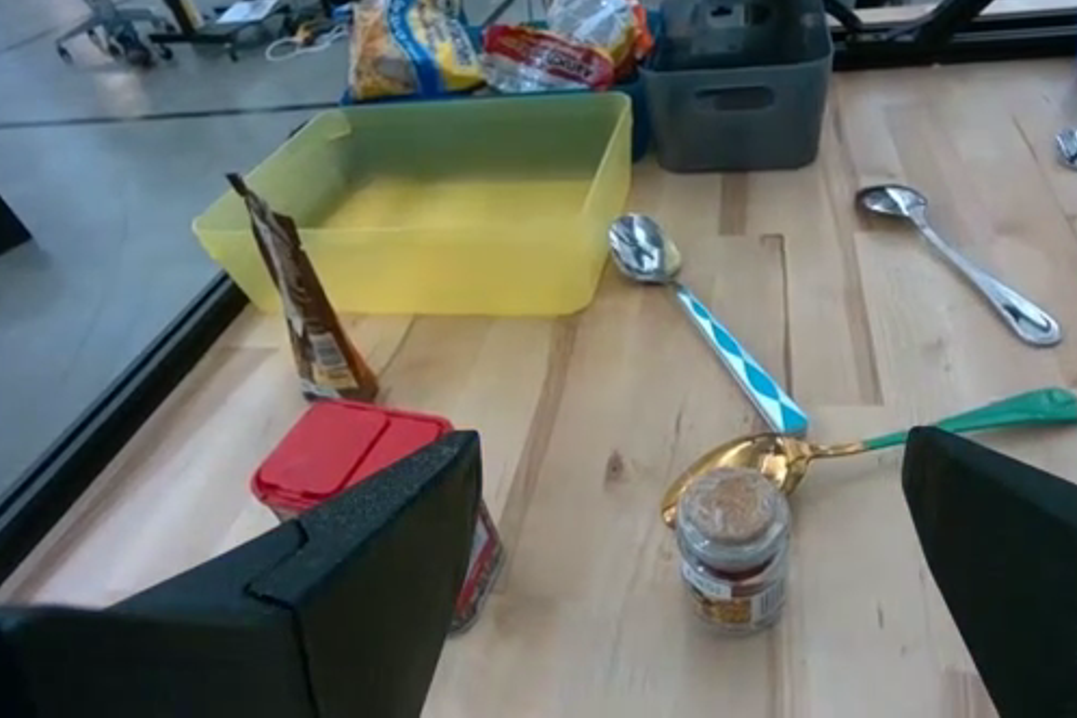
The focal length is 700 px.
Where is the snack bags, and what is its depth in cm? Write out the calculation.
Position in the image: (414, 42)
Opposite edges: (350, 46), (473, 38)
Span in pixels = √((473 − 350)² + (46 − 38)²) = 123 px
Actual span ≈ 10.0 cm
Depth = focal length × actual span / span in pixels = 700 × 10.0 / 123 = 56.9 cm
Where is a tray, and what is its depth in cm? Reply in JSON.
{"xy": [442, 208], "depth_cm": 54.8}
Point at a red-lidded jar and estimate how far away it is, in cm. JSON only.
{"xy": [336, 450], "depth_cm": 24.7}
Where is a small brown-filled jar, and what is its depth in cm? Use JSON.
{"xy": [727, 550], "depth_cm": 23.4}
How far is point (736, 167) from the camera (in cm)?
53.2
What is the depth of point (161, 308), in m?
2.107
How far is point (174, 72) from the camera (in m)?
3.918
